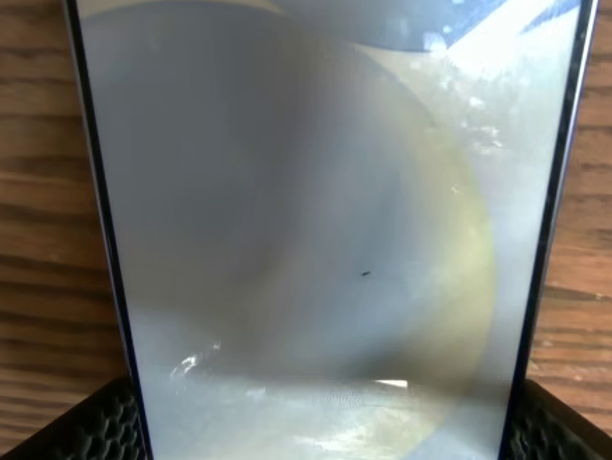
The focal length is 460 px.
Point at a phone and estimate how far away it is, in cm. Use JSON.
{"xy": [330, 127], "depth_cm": 7.5}
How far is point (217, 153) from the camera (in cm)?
7.6
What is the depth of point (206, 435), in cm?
9.4
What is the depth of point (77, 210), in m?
0.084
